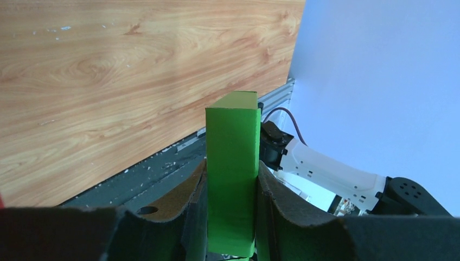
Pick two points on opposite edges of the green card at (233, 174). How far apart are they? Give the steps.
Actual span ≈ 2.4 cm
Edges: (208, 174), (257, 174)
Span in pixels = 257 - 208 = 49 px
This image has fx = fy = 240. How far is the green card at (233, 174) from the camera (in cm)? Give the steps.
Depth = focal length · actual span / span in pixels = 240 · 2.4 / 49 = 11.8 cm
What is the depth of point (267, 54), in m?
0.576
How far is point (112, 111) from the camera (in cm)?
31.2
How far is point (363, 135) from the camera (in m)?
0.726
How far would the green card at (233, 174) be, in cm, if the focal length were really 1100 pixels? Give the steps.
Depth = focal length · actual span / span in pixels = 1100 · 2.4 / 49 = 53.9 cm
